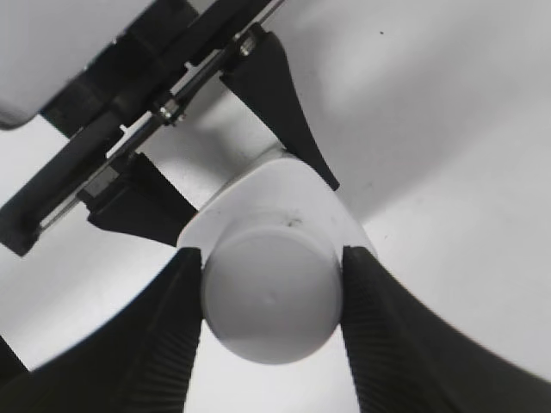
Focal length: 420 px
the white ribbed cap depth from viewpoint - 0.107 m
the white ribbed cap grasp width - 0.035 m
